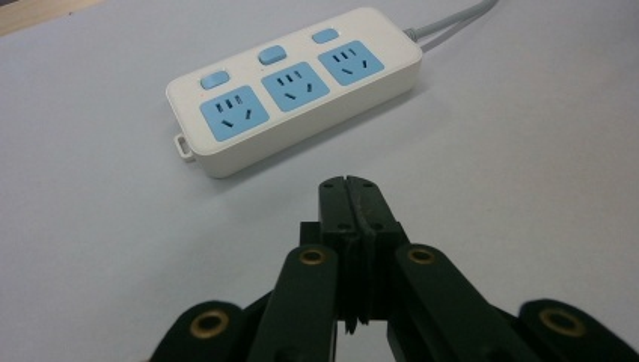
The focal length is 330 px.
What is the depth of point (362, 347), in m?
0.162
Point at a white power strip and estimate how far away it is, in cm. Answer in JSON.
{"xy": [267, 97], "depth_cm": 20.6}
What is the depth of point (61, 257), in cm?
18.7
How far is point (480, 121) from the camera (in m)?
0.233
